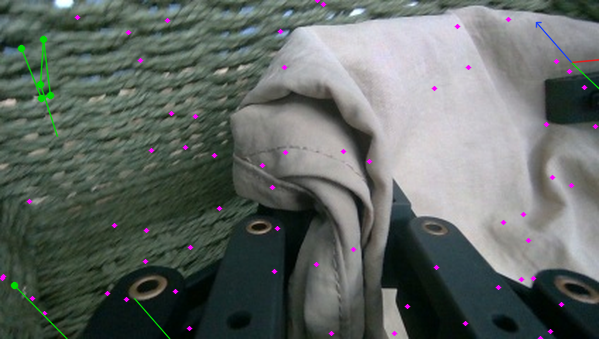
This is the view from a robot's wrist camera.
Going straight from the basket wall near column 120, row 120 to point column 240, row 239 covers 9.2 cm.
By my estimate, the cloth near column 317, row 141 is 7.8 cm from the camera.
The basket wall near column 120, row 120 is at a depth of 12.8 cm.
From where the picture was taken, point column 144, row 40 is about 10.8 cm away.
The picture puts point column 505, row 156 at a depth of 17.0 cm.
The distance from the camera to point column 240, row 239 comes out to 7.1 cm.
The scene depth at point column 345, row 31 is 11.8 cm.
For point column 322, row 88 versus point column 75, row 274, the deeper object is point column 75, row 274.
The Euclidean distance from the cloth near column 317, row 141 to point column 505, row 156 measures 14.3 cm.
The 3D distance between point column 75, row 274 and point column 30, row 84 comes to 8.6 cm.
